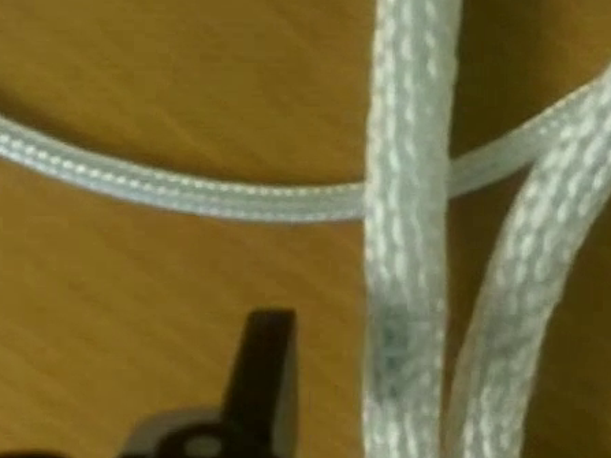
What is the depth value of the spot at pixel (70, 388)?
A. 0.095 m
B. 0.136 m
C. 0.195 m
C.
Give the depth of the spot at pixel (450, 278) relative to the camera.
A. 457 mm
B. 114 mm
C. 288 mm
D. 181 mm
D.
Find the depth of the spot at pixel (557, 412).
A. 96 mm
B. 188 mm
B.
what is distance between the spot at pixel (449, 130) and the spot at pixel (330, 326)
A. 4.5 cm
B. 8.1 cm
A.
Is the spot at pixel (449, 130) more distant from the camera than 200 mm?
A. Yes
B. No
B.
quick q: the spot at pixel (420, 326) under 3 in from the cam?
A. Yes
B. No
B.
